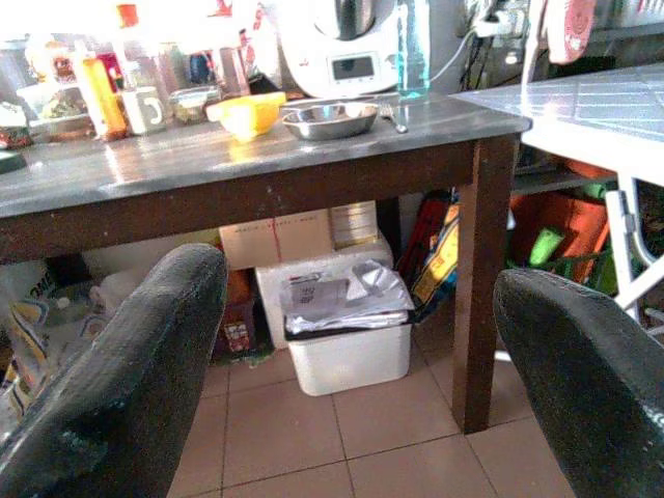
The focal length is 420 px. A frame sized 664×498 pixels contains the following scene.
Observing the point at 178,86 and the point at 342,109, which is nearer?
the point at 342,109

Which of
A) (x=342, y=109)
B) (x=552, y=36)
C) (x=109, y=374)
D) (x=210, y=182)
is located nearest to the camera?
(x=109, y=374)

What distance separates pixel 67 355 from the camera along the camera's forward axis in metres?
1.07

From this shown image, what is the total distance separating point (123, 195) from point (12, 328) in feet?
2.48

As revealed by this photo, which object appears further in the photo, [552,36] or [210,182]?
[552,36]

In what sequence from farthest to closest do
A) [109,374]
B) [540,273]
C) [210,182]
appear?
[210,182]
[540,273]
[109,374]

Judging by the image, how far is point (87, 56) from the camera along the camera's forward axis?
786 mm

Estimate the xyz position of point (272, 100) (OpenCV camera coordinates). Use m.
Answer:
(-0.110, -0.251, 0.711)

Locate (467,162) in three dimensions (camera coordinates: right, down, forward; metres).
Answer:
(0.204, -0.132, 0.652)

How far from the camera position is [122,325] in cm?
6.6

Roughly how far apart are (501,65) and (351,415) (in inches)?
37.92

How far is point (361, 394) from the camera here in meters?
1.10

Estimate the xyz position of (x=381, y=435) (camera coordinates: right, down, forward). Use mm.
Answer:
(105, 448, 989)

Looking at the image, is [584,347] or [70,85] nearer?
[584,347]

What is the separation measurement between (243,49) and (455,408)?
104.1 centimetres

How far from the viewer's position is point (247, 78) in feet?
3.42

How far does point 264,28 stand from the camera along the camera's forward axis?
3.469 ft

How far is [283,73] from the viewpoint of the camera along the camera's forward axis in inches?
42.90

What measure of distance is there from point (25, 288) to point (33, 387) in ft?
0.84

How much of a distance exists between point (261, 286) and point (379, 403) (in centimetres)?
44.2

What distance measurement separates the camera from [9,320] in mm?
1020

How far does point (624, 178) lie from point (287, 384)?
92.5 cm

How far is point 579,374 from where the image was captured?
0.233 ft
